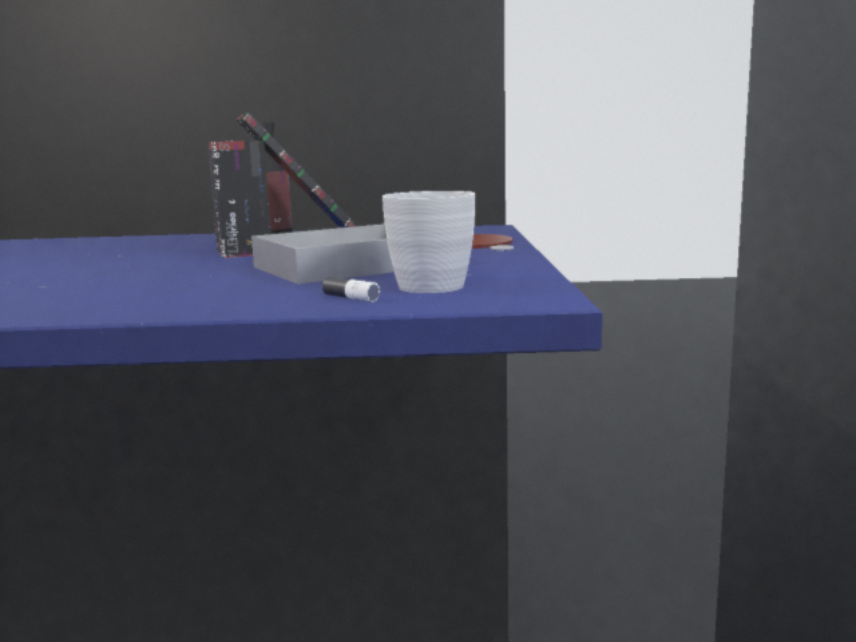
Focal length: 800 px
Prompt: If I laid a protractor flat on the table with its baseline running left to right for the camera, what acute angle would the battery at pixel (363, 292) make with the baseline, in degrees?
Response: 40°

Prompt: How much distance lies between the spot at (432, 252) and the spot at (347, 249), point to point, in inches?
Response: 4.6 inches

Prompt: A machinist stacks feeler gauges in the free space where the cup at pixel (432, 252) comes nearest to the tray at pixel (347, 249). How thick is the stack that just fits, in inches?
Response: 2.0 inches

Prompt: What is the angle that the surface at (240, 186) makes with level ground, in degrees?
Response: 90°

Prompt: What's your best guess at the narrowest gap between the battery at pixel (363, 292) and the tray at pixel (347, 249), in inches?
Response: 2.3 inches

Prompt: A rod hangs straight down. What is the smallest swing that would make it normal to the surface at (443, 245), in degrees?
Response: 82°

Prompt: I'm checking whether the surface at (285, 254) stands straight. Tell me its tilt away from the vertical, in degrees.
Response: 1°

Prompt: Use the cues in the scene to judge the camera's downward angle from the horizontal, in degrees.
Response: 13°

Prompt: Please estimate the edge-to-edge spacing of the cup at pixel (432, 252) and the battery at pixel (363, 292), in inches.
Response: 1.3 inches

